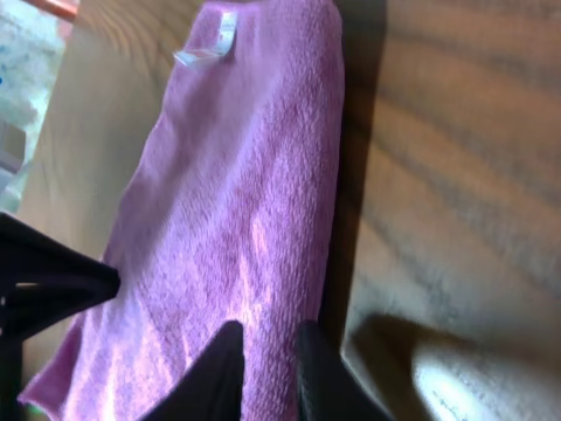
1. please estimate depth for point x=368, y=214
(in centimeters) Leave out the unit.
10.7
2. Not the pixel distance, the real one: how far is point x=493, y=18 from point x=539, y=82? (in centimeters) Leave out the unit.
2.1
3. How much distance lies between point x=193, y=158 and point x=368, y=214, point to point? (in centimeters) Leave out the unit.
10.7
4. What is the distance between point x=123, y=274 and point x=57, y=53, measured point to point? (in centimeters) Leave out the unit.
94.4
